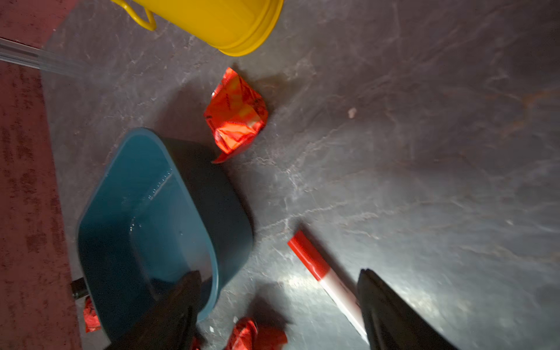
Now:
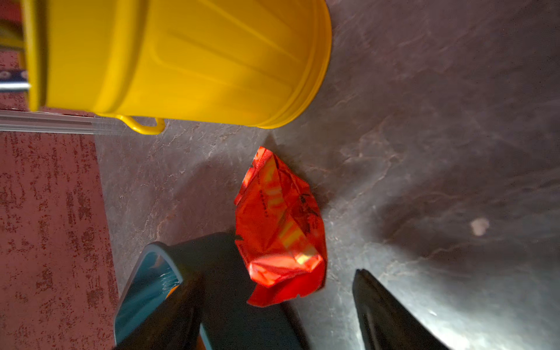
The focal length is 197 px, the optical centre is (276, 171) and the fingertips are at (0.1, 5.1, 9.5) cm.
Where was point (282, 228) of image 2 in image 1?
[240, 109]
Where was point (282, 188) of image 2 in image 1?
[242, 96]
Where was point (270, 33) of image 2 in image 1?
out of view
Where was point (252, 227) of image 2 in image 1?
[219, 112]
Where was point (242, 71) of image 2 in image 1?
out of view
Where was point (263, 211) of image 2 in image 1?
[227, 106]
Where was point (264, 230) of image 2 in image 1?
[228, 113]
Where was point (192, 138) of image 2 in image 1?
[167, 67]
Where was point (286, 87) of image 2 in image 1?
[251, 14]
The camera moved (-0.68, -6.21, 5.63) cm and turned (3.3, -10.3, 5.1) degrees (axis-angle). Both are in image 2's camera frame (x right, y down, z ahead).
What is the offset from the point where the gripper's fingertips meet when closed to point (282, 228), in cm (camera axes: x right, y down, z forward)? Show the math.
Same point in image 1: (240, 109)
Lens distortion: small, but non-square pixels can throw off triangulation
Depth ≈ 10.3 cm
Right of the camera ≈ 0.3 cm
Down from the camera ≈ 2.8 cm
Offset = (right, down, depth) - fingertips = (0.3, 2.8, 10.3) - (0.1, 5.1, 9.5) = (0.2, -2.3, 0.8) cm
If I closed now, would that point be between the fingertips? no
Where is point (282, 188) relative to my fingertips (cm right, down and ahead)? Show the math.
Same point in image 1: (242, 96)
Lens distortion: small, but non-square pixels can throw off triangulation
Depth ≈ 12.5 cm
Right of the camera = (x - centre x) * depth / focal length = (282 - 276) * 12.5 / 197 = 0.4 cm
Down from the camera = (y - centre y) * depth / focal length = (188 - 171) * 12.5 / 197 = 1.1 cm
Offset = (right, down, depth) - fingertips = (0.4, 1.1, 12.5) - (0.1, 5.1, 9.5) = (0.3, -4.0, 3.0) cm
If I closed now, would that point be between the fingertips? no
